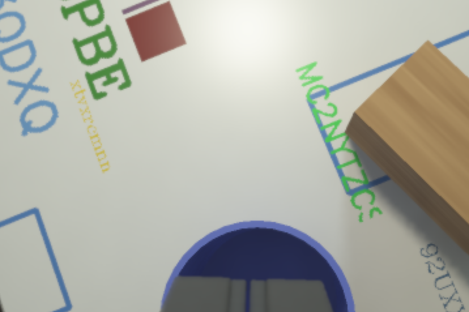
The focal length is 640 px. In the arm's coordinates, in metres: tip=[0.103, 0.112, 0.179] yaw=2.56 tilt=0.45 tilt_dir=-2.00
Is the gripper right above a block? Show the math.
Block: at (467, 162)
Spot straight below the gripper: (284, 250)
Gap right in the picture ≈ 0.085 m
Gap up in the picture ≈ 0.045 m
Picture right, in the arm's axes = (cos(yaw), sin(yaw)) = (cos(2.56), sin(2.56)) = (-0.836, 0.549)
Picture up, in the arm's axes = (-sin(yaw), cos(yaw)) = (-0.549, -0.836)
Move = gap right · picture right + gap up · picture up = 0.085 · (-0.836, 0.549) + 0.045 · (-0.549, -0.836) = (-0.096, 0.009) m
Target = tip + move = (0.103, 0.112) + (-0.096, 0.009) = (0.007, 0.121) m
Distance to move = √((-0.096)² + 0.009²) = 0.096 m
Lined up (within 0.02 m)? 0.096 ≥ 0.02, so no
